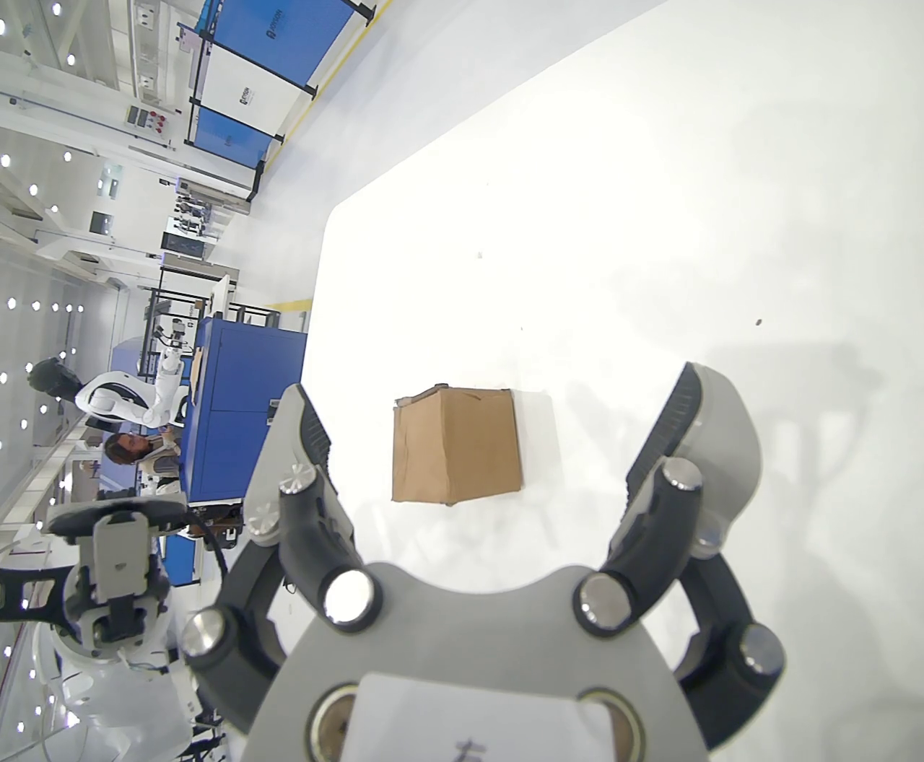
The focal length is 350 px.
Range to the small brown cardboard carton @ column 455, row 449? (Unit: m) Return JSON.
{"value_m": 0.262}
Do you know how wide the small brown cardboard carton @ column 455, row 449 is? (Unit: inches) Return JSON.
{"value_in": 4.2}
